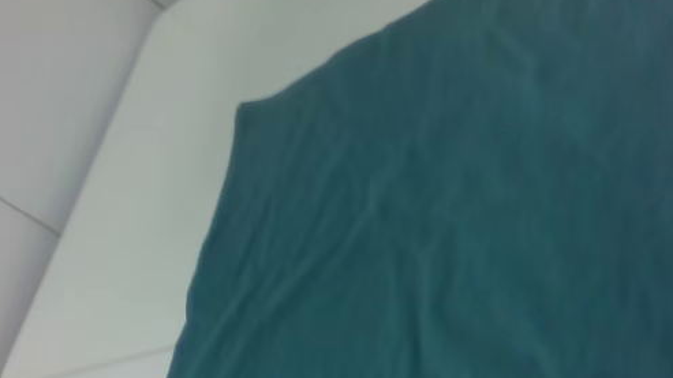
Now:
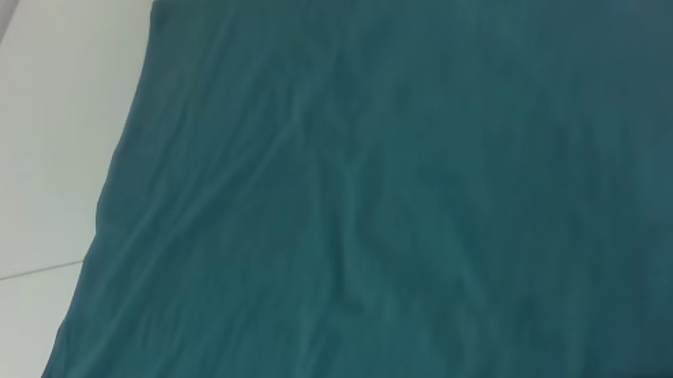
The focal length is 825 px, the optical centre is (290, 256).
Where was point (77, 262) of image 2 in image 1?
[170, 348]
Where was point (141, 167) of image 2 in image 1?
[227, 257]
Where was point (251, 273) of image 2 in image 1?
[333, 355]
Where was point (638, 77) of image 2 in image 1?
out of view
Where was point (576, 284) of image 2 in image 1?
[647, 360]
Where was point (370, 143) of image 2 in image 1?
[442, 230]
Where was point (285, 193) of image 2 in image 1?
[363, 278]
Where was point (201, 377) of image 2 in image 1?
out of view
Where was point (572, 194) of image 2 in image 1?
[639, 273]
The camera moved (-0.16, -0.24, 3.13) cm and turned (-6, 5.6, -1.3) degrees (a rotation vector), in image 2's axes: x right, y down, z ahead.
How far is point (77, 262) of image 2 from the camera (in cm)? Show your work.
Same point in image 1: (170, 348)
Lens distortion: small
Corrected for the turn = (170, 348) rotated by (6, -5.6, 1.3) degrees = (86, 258)
Shift in x = 86 - 77 = 9 px, too small to triangulate
Depth ≈ 65.2 cm
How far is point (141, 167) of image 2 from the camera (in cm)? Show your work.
Same point in image 1: (227, 257)
Lens distortion: small
Corrected for the turn = (227, 257) rotated by (6, -5.6, 1.3) degrees = (145, 167)
Shift in x = 145 - 141 = 4 px, too small to triangulate
Depth ≈ 64.8 cm
